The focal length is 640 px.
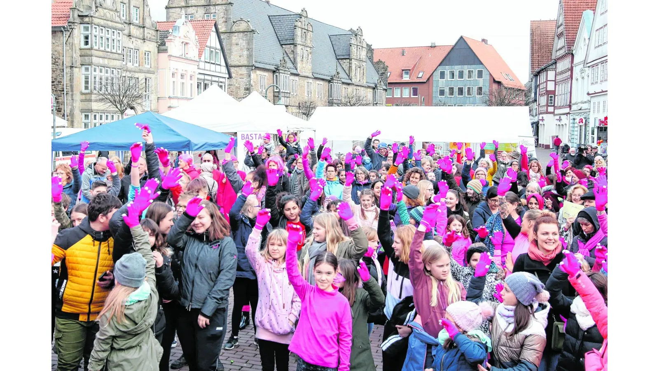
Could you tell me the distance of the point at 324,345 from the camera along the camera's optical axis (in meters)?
4.45

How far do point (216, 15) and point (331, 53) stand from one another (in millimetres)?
21140

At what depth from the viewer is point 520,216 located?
760cm

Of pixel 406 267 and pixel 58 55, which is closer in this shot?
pixel 406 267

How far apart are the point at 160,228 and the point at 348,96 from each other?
229 feet

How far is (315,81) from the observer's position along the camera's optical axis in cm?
6819

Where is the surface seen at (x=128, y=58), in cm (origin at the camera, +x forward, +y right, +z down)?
(4016, -1259, -794)

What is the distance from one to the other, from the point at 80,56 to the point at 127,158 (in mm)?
13753

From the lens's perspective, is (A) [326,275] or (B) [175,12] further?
(B) [175,12]

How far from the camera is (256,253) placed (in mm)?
5297

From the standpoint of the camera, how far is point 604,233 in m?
5.46

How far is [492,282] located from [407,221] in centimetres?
109

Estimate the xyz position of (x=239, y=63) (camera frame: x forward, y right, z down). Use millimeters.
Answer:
(55750, -7870, -10631)

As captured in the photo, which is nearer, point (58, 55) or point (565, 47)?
point (58, 55)

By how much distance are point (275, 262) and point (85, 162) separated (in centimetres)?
1490

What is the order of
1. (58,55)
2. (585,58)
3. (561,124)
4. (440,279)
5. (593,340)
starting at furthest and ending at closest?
1. (561,124)
2. (585,58)
3. (58,55)
4. (440,279)
5. (593,340)

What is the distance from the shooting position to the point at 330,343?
14.7 ft

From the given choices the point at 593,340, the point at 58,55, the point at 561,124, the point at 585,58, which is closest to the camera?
the point at 593,340

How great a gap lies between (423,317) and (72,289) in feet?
8.52

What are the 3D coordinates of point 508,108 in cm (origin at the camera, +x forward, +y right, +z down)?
(1995, 556, -239)

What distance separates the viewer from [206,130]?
13273mm

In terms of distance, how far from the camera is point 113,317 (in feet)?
14.1

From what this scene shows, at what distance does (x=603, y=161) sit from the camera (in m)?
11.6
